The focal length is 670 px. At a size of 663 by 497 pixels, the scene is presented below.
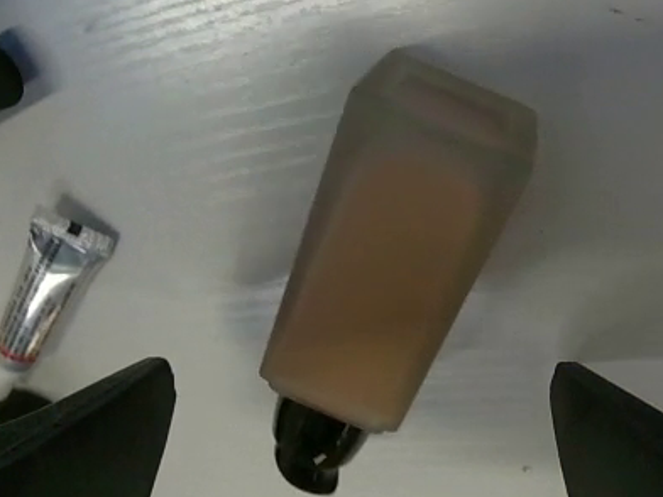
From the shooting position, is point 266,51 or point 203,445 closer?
point 266,51

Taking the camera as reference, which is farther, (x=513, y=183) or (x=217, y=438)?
(x=217, y=438)

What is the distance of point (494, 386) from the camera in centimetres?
16.1

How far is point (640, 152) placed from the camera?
12.7 centimetres

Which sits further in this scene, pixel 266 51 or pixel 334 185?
pixel 266 51

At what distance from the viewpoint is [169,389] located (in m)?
0.15

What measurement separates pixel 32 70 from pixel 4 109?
0.037 ft

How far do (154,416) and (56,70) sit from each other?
0.08 metres

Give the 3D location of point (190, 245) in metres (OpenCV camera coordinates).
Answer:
(-0.034, 0.000, 0.167)

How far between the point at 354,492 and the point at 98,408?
9.9 cm

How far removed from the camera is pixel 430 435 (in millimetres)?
173

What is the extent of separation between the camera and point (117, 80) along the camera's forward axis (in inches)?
5.98

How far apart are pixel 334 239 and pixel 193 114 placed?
5.1 centimetres

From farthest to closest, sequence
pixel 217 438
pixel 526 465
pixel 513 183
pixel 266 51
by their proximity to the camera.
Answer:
pixel 217 438 > pixel 526 465 > pixel 266 51 > pixel 513 183

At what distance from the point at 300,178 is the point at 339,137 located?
32 mm

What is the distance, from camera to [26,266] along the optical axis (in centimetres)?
17.9

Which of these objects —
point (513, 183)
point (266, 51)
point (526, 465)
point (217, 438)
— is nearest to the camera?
point (513, 183)

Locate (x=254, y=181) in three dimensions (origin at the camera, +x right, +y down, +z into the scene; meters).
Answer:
(-0.017, -0.015, 0.154)

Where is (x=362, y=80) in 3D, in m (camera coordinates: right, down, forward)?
(0.006, -0.033, 0.133)

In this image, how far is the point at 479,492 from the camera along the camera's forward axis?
7.00 inches

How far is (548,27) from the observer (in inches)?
4.81

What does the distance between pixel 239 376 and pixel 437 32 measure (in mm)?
103

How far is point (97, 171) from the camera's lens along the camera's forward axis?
164 millimetres
